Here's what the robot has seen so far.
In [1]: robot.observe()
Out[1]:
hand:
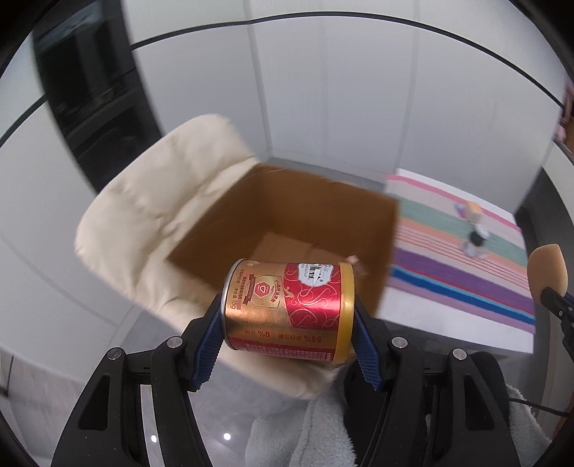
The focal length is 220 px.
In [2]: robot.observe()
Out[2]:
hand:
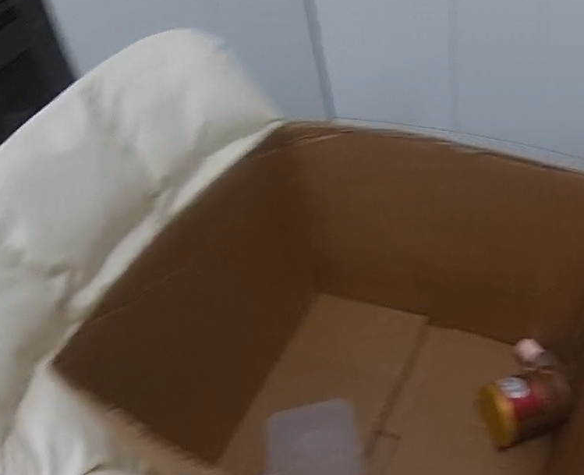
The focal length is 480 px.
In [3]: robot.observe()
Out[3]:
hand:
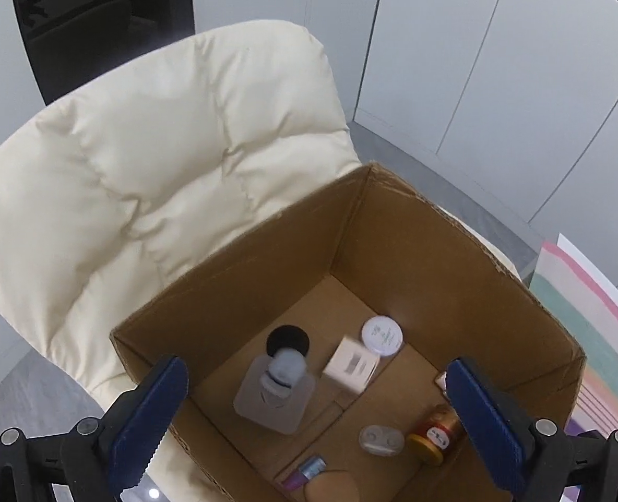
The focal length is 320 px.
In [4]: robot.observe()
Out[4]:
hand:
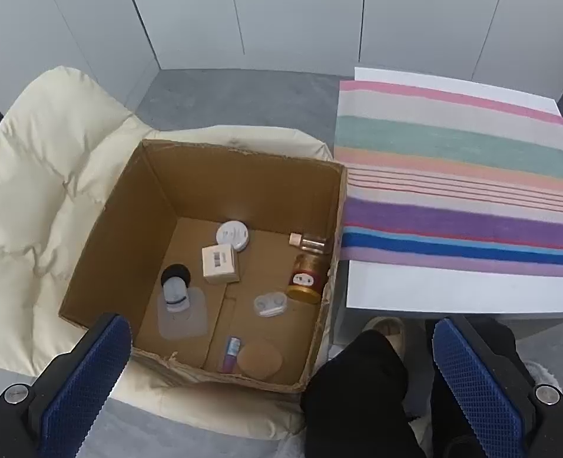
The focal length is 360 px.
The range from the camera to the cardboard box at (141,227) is 21.0 inches.
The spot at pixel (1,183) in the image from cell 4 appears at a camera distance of 17.1 inches.
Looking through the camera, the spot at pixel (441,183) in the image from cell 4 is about 24.3 inches away.
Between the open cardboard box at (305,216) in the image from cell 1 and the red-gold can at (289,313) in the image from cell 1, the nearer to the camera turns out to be the red-gold can.
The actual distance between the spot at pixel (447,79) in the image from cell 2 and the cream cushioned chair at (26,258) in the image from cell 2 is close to 46.1 inches.
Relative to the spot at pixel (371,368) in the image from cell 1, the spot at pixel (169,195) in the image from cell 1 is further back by 15.2 inches.
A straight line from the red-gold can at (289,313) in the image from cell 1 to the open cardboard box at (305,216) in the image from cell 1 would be 16.1 inches long.
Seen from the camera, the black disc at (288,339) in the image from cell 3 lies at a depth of 15.8 inches.
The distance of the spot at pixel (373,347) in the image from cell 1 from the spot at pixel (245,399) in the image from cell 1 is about 33.3 inches.
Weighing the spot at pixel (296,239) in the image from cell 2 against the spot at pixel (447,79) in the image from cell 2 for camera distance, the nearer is the spot at pixel (296,239) in the image from cell 2.
